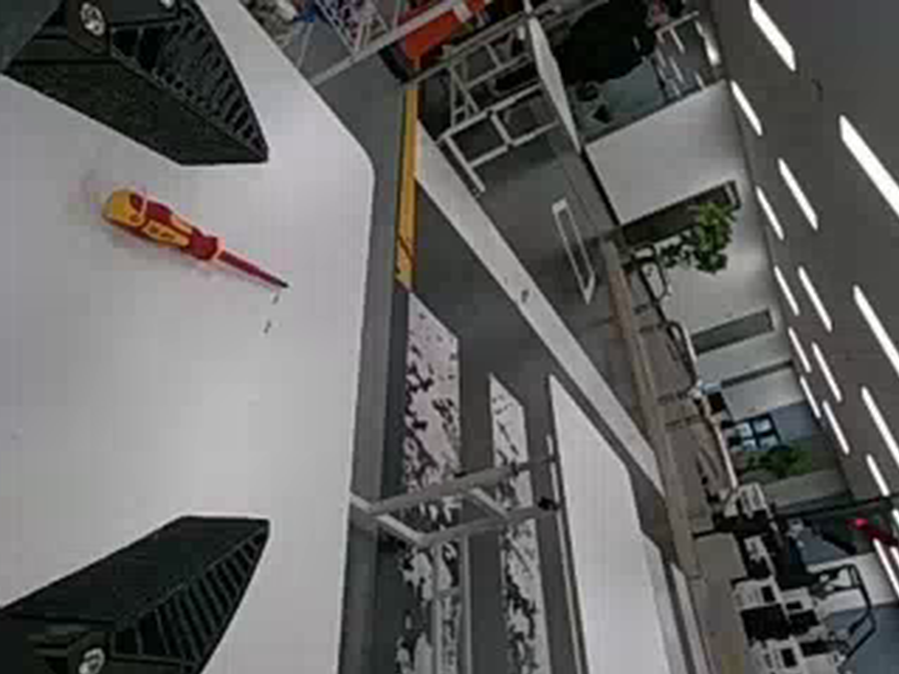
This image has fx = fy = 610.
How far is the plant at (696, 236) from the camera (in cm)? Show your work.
True span ≈ 92.0 cm
Edge pixels: (692, 267), (701, 203)
Apparent span = √((701 - 692)² + (267 - 203)²) = 65 px
Depth = focal length × true span / apparent span = 610 × 92.0 / 65 = 863.4 cm
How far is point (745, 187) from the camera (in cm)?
902.4
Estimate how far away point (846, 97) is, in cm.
528.5
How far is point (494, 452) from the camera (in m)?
2.837
